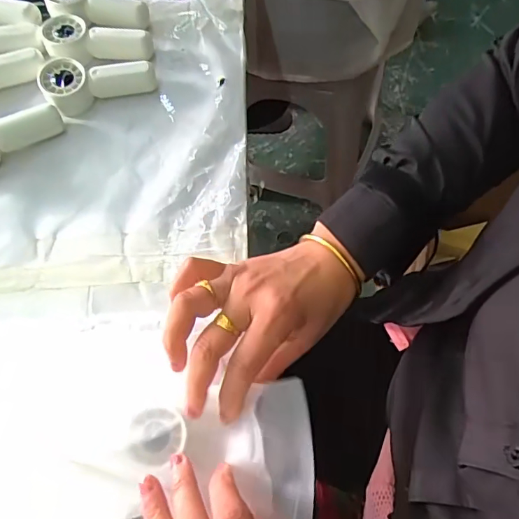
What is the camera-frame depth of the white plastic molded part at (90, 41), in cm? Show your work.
Edges: (41, 32), (153, 55)
True size across the line of sight ≈ 12.2 cm
Apparent size = √((153 − 41)² + (55 − 32)²) = 114 px
Focal length ≈ 460 px
Distance = focal length × true size ÷ apparent size = 460 × 12.2 ÷ 114 = 49.2 cm
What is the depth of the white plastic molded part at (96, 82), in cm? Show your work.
Edges: (36, 82), (157, 82)
True size across the line of sight ≈ 12.3 cm
Apparent size = 157 − 36 = 121 px
Distance = focal length × true size ÷ apparent size = 460 × 12.3 ÷ 121 = 46.8 cm
